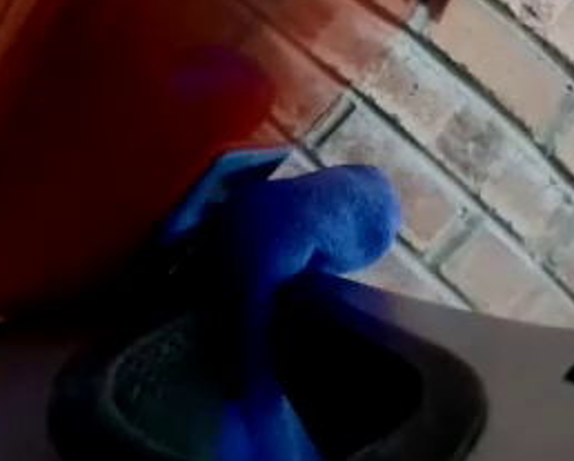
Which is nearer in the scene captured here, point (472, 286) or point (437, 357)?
point (437, 357)

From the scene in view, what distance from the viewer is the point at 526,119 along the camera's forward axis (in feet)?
0.654

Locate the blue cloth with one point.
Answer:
(292, 223)

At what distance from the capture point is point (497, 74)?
0.637 ft

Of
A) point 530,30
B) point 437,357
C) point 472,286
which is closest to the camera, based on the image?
point 437,357

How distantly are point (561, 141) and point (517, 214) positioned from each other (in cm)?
6.0

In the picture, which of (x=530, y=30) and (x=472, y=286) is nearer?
(x=530, y=30)

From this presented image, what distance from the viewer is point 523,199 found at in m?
0.216

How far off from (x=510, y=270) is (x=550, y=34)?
169 mm

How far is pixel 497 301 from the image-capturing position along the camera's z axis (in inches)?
9.49

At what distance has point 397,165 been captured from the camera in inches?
8.94

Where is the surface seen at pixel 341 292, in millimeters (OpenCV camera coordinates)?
(14, 17, 93)

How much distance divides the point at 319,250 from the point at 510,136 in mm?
184

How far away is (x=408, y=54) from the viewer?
7.96 inches

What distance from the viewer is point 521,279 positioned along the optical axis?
0.764 ft

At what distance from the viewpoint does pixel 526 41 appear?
18.2cm

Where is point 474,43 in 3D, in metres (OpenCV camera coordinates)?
(0.133, -0.117, 0.191)

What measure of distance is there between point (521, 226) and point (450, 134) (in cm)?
8.4
